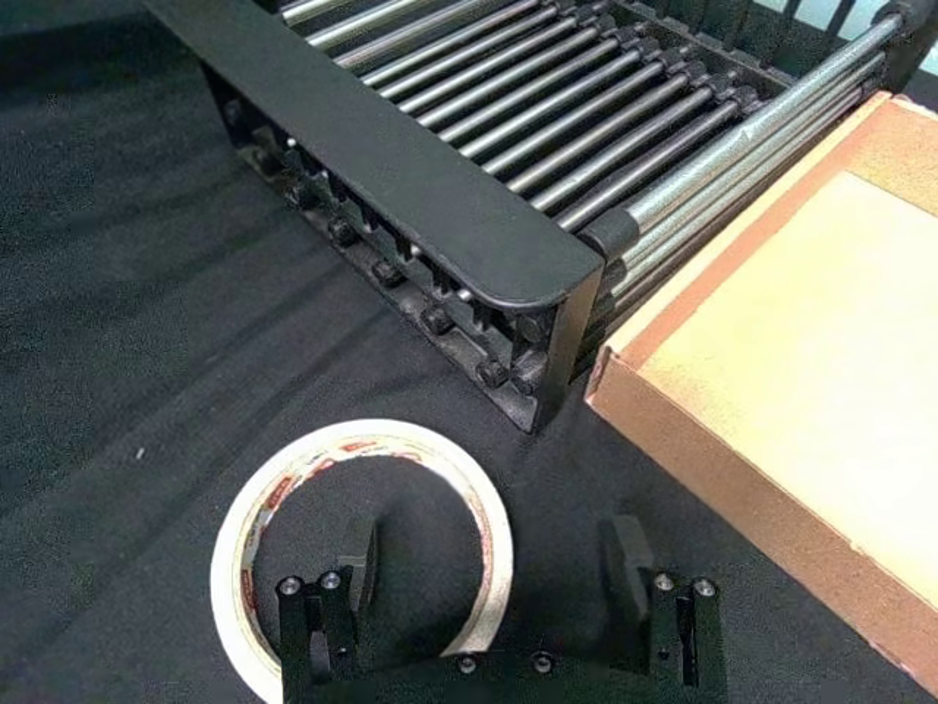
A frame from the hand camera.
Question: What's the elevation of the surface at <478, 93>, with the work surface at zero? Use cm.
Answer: Approx. 1.5 cm.

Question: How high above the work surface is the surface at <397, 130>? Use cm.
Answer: Approx. 8.7 cm.

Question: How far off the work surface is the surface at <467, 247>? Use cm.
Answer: Approx. 8.7 cm.

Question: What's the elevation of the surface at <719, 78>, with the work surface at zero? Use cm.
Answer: Approx. 1.8 cm.

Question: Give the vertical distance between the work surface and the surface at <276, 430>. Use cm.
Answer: Approx. 0.0 cm.

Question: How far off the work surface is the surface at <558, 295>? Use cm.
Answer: Approx. 8.7 cm.

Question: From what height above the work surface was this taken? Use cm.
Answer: Approx. 19.1 cm.

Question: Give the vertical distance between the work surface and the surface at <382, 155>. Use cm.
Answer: Approx. 8.7 cm.

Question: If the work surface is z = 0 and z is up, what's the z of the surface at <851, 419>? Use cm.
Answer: Approx. 0.0 cm.

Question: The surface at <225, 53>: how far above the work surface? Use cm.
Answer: Approx. 8.6 cm.

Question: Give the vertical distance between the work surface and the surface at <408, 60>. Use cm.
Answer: Approx. 1.6 cm.

